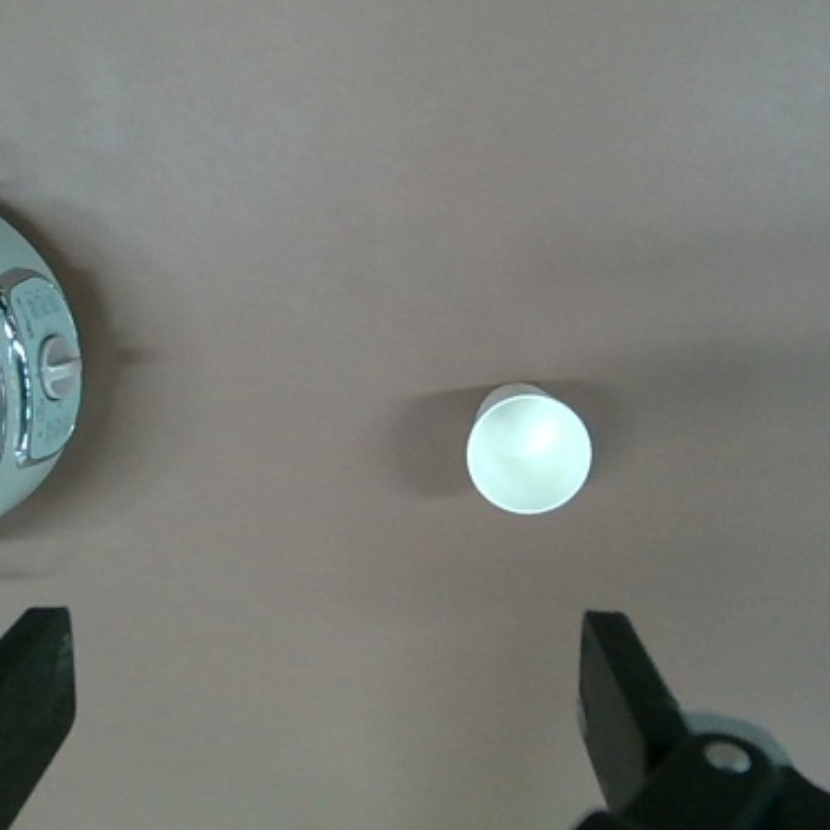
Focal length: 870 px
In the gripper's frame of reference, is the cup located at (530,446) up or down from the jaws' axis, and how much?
down 1.7 inches

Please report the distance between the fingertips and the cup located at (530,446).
approx 15.8 inches

